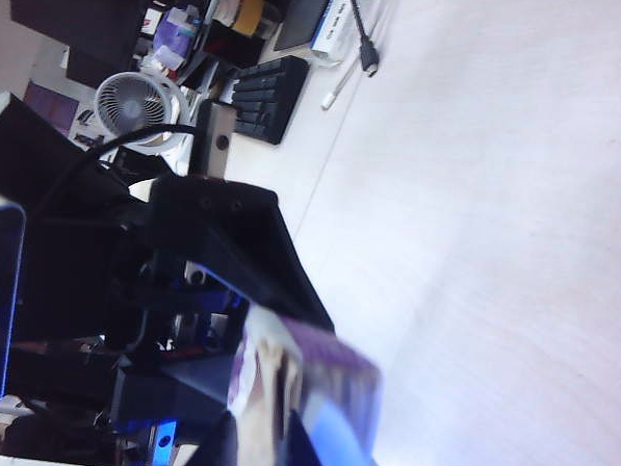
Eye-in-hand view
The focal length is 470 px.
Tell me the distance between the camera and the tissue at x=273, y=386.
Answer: approx. 108 millimeters
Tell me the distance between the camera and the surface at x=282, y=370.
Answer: approx. 108 millimeters
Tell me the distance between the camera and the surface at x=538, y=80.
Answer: approx. 305 millimeters
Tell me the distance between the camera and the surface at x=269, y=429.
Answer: approx. 105 millimeters
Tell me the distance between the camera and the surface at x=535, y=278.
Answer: approx. 259 millimeters
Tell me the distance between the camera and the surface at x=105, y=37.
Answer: approx. 1205 millimeters
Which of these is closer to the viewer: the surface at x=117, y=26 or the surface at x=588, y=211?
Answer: the surface at x=588, y=211
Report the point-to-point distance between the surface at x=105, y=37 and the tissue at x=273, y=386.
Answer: approx. 1322 millimeters
